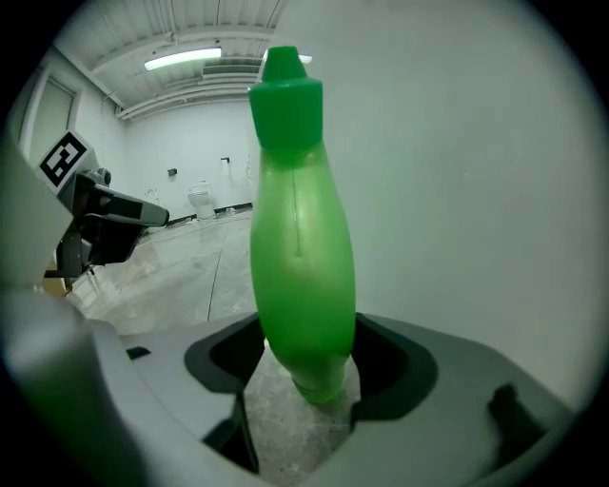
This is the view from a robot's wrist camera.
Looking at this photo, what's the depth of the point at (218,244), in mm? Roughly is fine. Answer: 619
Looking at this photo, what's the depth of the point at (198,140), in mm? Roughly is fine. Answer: 2198
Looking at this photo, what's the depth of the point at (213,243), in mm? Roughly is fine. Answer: 665
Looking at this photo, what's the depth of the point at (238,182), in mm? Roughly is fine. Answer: 2829
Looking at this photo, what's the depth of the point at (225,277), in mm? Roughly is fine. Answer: 346
